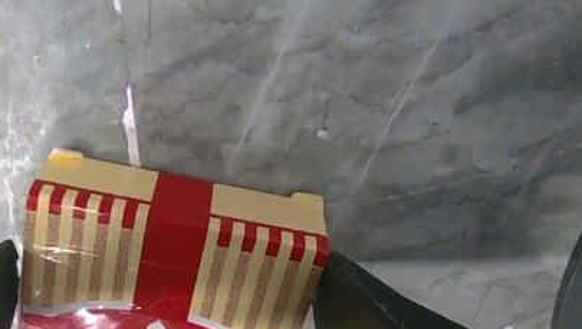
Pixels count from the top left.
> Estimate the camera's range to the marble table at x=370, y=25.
Roughly 0.133 m
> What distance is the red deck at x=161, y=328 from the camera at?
Roughly 0.139 m
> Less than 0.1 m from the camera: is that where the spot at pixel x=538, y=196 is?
No
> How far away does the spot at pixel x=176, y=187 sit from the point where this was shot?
Roughly 0.139 m
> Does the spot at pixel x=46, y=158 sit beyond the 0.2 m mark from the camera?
No
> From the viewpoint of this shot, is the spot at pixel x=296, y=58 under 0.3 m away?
Yes
